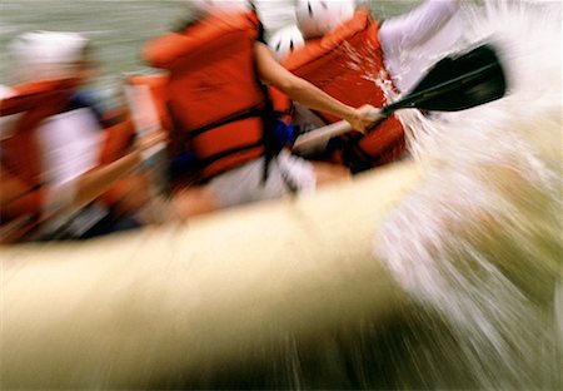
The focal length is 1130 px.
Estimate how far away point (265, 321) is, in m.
3.688
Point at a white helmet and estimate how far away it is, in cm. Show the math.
Location: (46, 54)
Edge pixels: (13, 59), (85, 46)
Span in pixels = √((85 − 13)² + (59 − 46)²) = 73 px
Actual span ≈ 27.0 cm
Distance = focal length × actual span ÷ span in pixels = 1130 × 27.0 ÷ 73 = 417.9 cm
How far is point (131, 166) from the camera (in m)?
4.019
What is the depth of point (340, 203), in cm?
383.5
